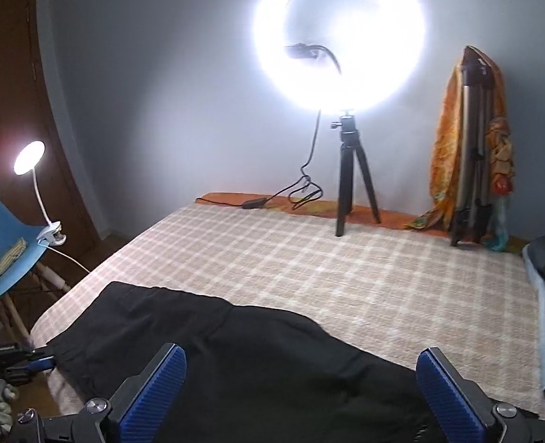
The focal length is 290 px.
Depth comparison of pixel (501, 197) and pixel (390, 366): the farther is pixel (501, 197).
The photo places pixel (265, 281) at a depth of 44.6 cm.
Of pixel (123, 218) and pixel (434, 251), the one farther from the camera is pixel (123, 218).
